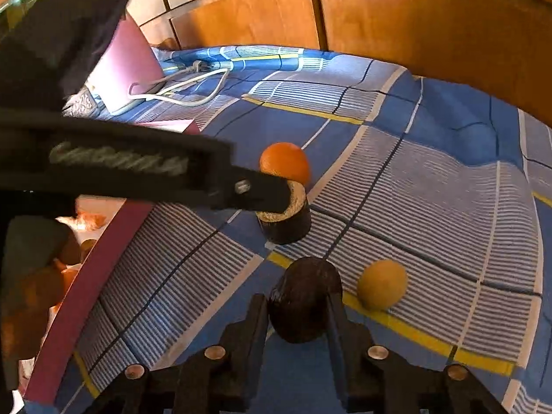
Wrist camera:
If you counted objects on each side of the photo's vertical midline, which side's count, right or left, would leave out the checked cloth @ (453, 196)?
Answer:
left
Which way, right or left, should you tell someone standing behind the camera and facing the same way to turn so the small yellow fruit @ (382, 284) is straight ahead?
Answer:
right
